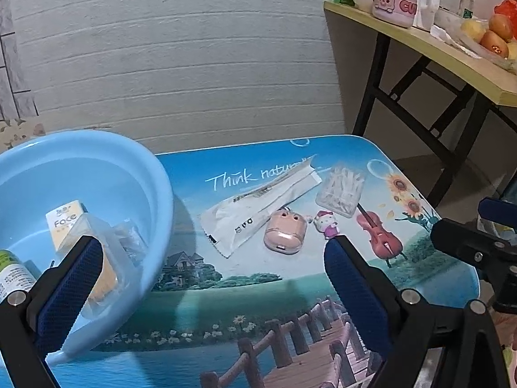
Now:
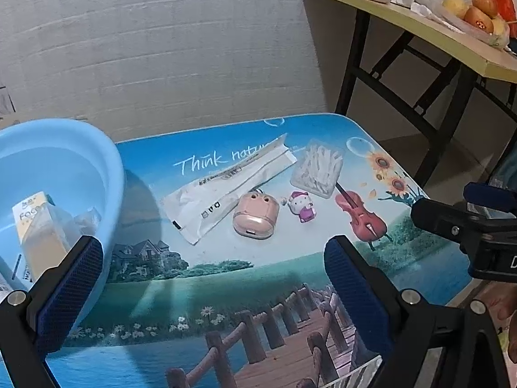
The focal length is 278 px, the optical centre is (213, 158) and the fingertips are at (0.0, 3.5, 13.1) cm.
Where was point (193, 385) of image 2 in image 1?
[225, 387]
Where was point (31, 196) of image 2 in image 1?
[66, 204]
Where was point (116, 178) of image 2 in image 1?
[162, 194]
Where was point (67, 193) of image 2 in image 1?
[102, 203]
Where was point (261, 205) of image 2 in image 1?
[291, 222]
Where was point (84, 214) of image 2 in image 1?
[121, 225]
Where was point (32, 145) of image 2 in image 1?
[68, 154]
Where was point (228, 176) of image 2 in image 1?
[260, 194]
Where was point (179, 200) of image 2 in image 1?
[215, 215]
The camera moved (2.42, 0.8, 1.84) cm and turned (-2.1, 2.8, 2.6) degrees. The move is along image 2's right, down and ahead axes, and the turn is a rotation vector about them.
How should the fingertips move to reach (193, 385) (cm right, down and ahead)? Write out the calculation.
In image 1: (225, 387)
Lens distortion: too large to triangulate
Depth by eye ~ 15.6 cm
Right of the camera ~ -1.5 cm
Down from the camera ~ 16.8 cm
From the fingertips = (right, down, depth) - fingertips = (-1.5, 16.8, 15.6) - (0.0, 3.5, 13.1) = (-1.5, 13.3, 2.5) cm
Between the fingers? no
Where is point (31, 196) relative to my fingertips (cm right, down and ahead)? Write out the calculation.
In image 1: (66, 204)
Lens distortion: too large to triangulate
Depth by eye ~ 27.1 cm
Right of the camera ~ -21.1 cm
Down from the camera ~ 4.3 cm
From the fingertips = (right, down, depth) - fingertips = (-21.1, 4.3, 27.1) - (0.0, 3.5, 13.1) = (-21.1, 0.8, 14.0) cm
Between the fingers? no
